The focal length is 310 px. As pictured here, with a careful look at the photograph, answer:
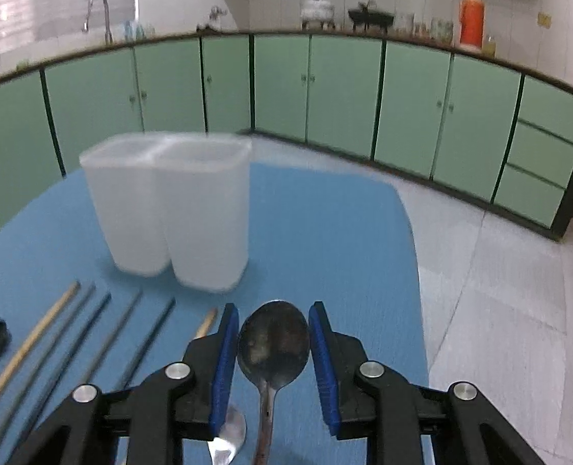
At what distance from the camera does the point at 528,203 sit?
1250 mm

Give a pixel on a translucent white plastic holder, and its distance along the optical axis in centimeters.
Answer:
(171,210), 23.3 centimeters

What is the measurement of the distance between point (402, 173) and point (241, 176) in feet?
5.357

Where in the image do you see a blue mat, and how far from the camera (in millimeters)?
(324, 210), 402 millimeters

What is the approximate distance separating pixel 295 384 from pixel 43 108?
1539 millimetres

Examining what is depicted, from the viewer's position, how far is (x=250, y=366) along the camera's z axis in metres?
0.104

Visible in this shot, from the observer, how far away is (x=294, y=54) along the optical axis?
1.732 m

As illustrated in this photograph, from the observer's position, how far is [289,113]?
6.517ft

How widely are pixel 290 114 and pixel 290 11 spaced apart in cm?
103.4

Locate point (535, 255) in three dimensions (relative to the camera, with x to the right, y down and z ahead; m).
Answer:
(1.187, 0.108, 1.141)

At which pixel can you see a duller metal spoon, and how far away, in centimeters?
[273, 347], 11.1 centimeters

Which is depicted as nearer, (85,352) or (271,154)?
(85,352)

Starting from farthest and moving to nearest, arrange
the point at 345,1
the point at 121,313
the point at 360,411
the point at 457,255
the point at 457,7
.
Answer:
the point at 345,1
the point at 457,7
the point at 457,255
the point at 121,313
the point at 360,411

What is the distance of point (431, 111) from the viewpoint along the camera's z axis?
1.403 m

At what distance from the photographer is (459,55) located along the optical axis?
115.8 centimetres

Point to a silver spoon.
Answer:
[222, 449]

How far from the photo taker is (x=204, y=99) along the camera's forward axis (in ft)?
5.821

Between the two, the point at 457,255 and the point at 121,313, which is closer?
the point at 121,313

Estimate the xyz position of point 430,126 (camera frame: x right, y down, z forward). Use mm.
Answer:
(754, -551, 1445)

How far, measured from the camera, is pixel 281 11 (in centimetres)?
215.5

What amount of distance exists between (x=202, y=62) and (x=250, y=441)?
1932mm
